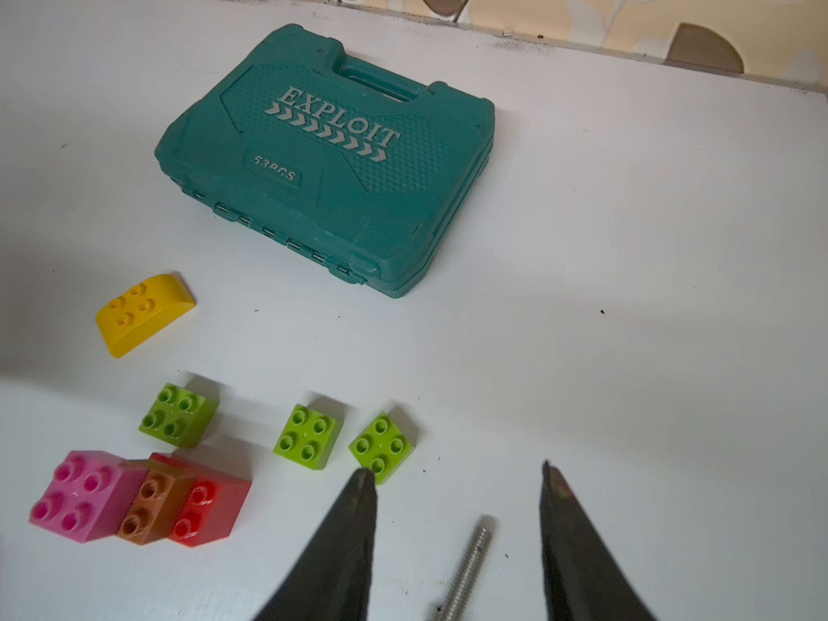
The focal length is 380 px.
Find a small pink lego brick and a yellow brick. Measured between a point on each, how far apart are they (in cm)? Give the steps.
Small pink lego brick: pixel (84, 504), depth ≈ 19.4 cm
Yellow brick: pixel (159, 301), depth ≈ 29.8 cm
Offset across the image ≈ 10.2 cm
Depth offset = 29.8 − 19.4 = 10.4 cm
Straight-line distance = √(offset across the image² + depth offset²) = √(10.2² + 10.4²) = 14.6 cm
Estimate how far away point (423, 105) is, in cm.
34.8
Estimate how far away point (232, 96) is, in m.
0.345
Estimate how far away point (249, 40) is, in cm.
46.3
